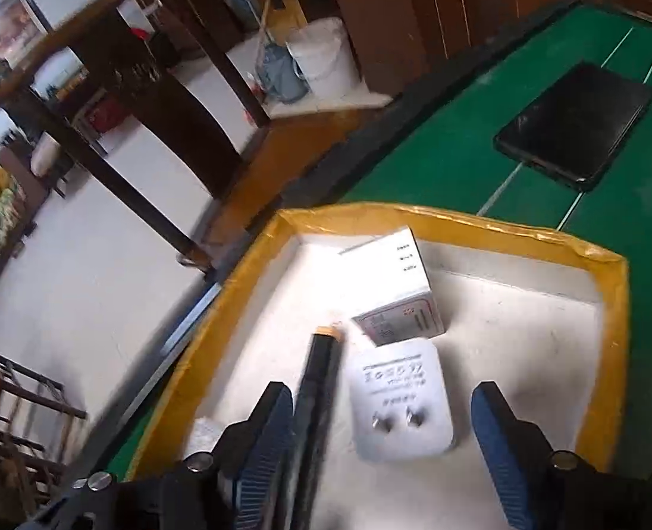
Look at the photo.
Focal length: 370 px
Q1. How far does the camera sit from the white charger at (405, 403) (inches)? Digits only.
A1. 5

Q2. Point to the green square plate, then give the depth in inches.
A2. no green square plate visible

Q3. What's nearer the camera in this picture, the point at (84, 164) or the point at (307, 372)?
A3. point at (307, 372)

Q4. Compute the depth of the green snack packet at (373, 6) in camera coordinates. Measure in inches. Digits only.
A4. not in frame

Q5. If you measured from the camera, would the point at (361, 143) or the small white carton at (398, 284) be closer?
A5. small white carton at (398, 284)

